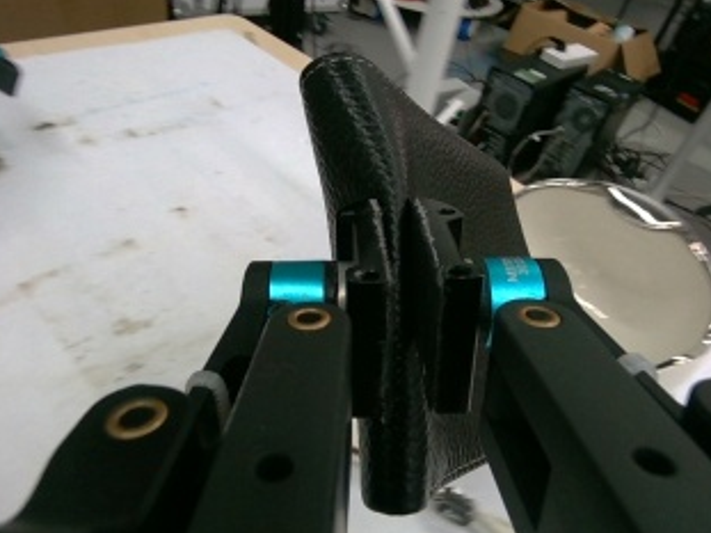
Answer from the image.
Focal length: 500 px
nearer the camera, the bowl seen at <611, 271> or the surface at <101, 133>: The bowl seen at <611, 271>
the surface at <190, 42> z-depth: 61.1 cm
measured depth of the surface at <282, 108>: 52.5 cm
